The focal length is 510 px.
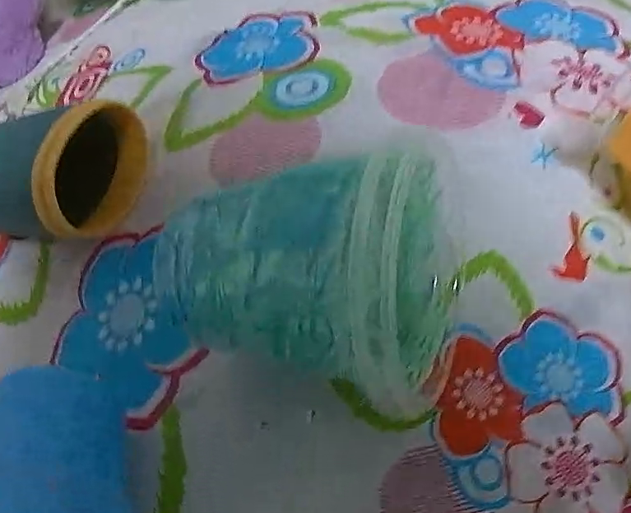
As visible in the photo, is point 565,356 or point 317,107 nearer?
point 565,356

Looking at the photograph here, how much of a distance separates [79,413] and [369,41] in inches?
9.15

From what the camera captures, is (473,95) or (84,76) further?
(84,76)

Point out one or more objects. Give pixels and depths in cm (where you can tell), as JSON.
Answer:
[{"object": "green cup", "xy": [315, 271], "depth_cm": 11.5}, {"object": "blue cup", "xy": [44, 493], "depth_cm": 11.4}, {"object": "dark teal cup", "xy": [56, 172]}]

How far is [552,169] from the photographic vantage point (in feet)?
0.633

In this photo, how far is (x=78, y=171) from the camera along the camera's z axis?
250mm

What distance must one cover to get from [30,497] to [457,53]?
26.4 cm

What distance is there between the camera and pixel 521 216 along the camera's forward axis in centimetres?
18.3

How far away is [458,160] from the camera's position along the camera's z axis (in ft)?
0.671

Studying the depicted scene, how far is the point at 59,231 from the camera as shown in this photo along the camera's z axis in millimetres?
205

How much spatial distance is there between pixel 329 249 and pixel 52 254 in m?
0.189

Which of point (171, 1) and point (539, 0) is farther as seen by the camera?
point (171, 1)

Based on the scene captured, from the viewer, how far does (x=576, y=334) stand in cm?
15.3

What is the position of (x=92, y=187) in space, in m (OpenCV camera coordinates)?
(-0.117, -0.041, 0.247)

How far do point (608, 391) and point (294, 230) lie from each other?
112 mm

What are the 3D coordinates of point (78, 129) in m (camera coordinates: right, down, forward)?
(-0.124, -0.071, 0.239)

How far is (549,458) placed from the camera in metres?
0.133

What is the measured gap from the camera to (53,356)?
0.204 m
